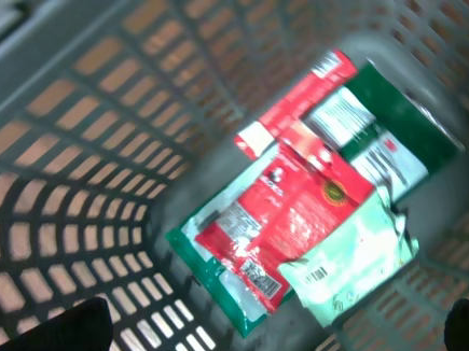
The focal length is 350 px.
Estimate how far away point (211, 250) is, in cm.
36.4
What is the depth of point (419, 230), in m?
0.36
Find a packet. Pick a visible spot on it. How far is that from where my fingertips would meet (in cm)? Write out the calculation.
Where the fingertips would meet: pixel (271, 317), depth ≈ 9.5 cm
Packet: pixel (367, 249), depth ≈ 34.1 cm
Ahead = object depth - fingertip depth = 34.1 - 9.5 = 24.6 cm
Right of the fingertips ≈ 9.0 cm
Down from the fingertips ≈ 2.0 cm
Distance = √(ahead² + right² + down²) = √(24.6² + 9.0² + 2.0²) = 26.3 cm
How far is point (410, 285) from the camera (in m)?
0.31
